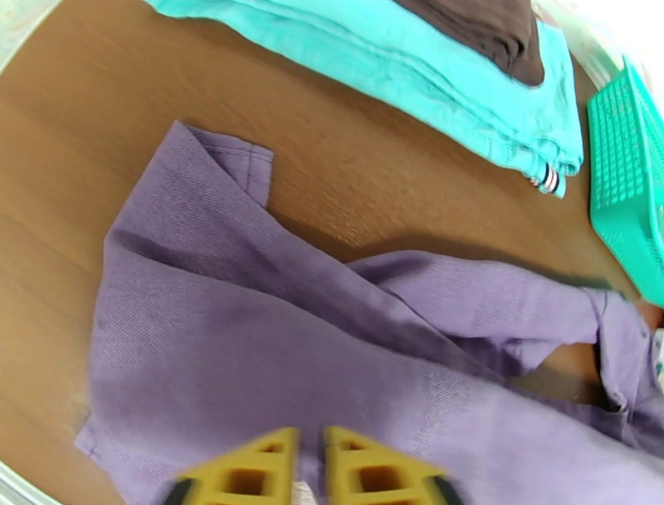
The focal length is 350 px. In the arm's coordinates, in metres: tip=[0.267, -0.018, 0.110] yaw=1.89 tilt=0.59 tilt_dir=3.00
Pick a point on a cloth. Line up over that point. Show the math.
Cloth: pixel (290, 349)
Spot straight below the gripper: (284, 381)
Gap right in the picture ~ 0.004 m
Gap up in the picture ~ 0.013 m
Picture right, in the arm's axes = (cos(yaw), sin(yaw)) = (cos(1.89), sin(1.89)) = (-0.314, 0.949)
Picture up, in the arm's axes = (-sin(yaw), cos(yaw)) = (-0.949, -0.314)
Move = gap right * picture right + gap up * picture up = 0.004 * (-0.314, 0.949) + 0.013 * (-0.949, -0.314) = (-0.014, 0.000) m
Goal = tip + move = (0.267, -0.018) + (-0.014, 0.000) = (0.253, -0.018) m
Length of the move = sqrt((-0.014)**2 + 0.000**2) = 0.014 m
Lined up already (within 0.02 m)? 0.014 < 0.02, so yes
